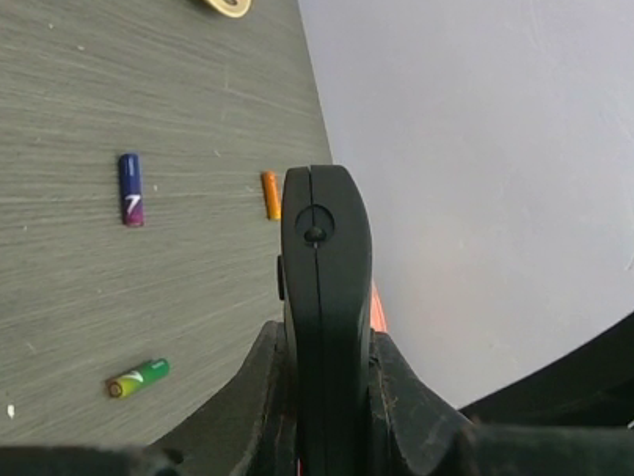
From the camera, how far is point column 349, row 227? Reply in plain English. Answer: Point column 349, row 227 is at a depth of 9.5 centimeters.
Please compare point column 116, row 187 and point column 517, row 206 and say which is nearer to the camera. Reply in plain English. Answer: Of point column 116, row 187 and point column 517, row 206, the shallower in depth is point column 116, row 187.
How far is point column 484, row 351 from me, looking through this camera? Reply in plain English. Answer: Point column 484, row 351 appears at a camera distance of 74.5 centimeters.
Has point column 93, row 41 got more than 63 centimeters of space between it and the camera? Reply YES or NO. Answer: NO
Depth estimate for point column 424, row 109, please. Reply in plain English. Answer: In camera coordinates, point column 424, row 109 has a depth of 75.0 centimeters.
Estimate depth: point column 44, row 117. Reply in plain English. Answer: The estimated depth of point column 44, row 117 from the camera is 32.2 centimeters.
